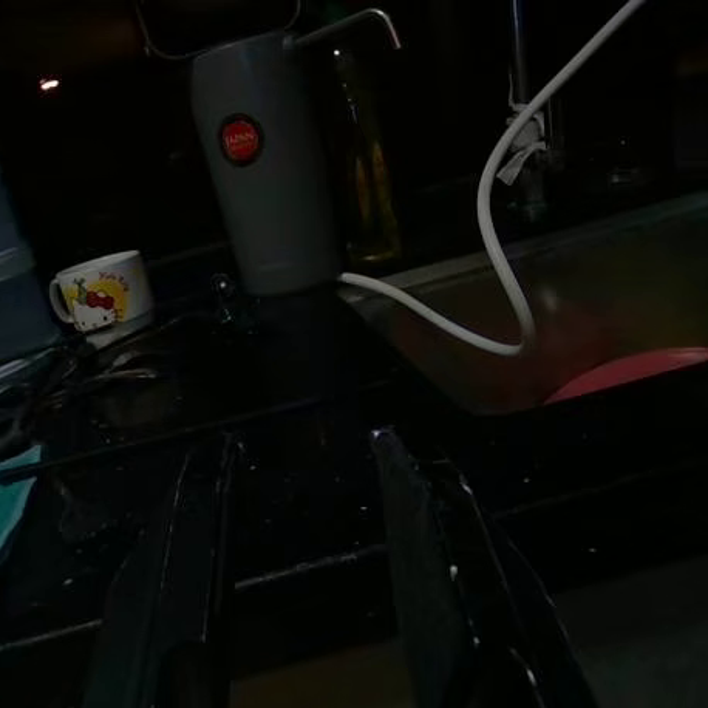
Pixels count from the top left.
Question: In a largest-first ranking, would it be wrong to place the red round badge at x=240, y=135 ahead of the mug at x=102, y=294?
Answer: Yes.

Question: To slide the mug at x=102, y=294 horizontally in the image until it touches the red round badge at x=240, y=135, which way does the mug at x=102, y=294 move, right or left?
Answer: Right.

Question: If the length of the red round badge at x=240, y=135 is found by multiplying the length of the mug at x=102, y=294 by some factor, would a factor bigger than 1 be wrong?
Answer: Yes.

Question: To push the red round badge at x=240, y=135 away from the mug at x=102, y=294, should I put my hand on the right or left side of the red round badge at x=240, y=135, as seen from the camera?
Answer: Left.

